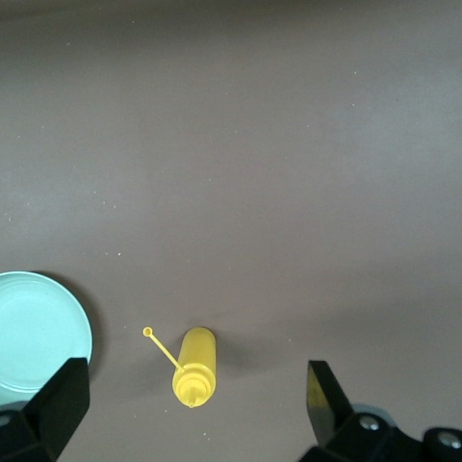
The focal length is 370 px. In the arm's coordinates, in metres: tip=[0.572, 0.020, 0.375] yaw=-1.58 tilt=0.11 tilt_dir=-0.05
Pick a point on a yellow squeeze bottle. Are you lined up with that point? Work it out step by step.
Yellow squeeze bottle: pixel (195, 368)
Going straight down, the gripper lands at: (216, 271)
Error right in the image ≈ -0.021 m
Error up in the image ≈ -0.093 m
Image right, in the arm's axes = (cos(yaw), sin(yaw)) = (cos(-1.58), sin(-1.58)) = (-0.009, -1.000)
Image up, in the arm's axes = (-sin(yaw), cos(yaw)) = (1.000, -0.009)
Move = error right · image right + error up · image up = -0.021 · (-0.009, -1.000) + (-0.093) · (1.000, -0.009) = (-0.093, 0.022) m
New position = tip + move = (0.572, 0.020) + (-0.093, 0.022) = (0.479, 0.042) m
Length of the move = √((-0.093)² + 0.022²) = 0.096 m
Lined up (within 0.02 m)? 0.096 ≥ 0.02, so no
